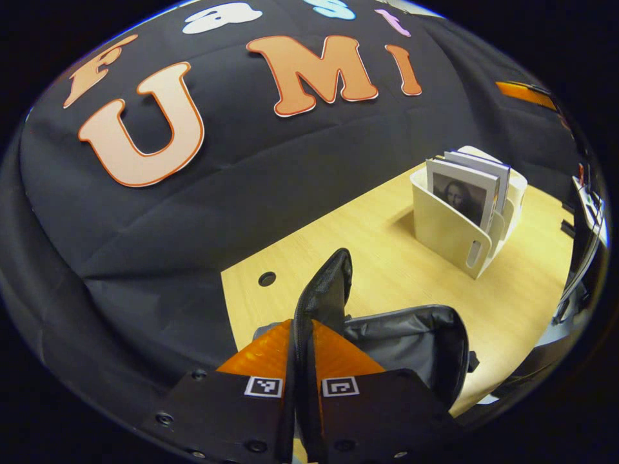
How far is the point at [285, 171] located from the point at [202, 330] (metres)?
Somewhere around 0.723 m.

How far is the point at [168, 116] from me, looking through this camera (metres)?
I'd estimate 0.318 m.

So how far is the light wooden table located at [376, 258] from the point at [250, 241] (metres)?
The distance is about 0.395 m.

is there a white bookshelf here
yes

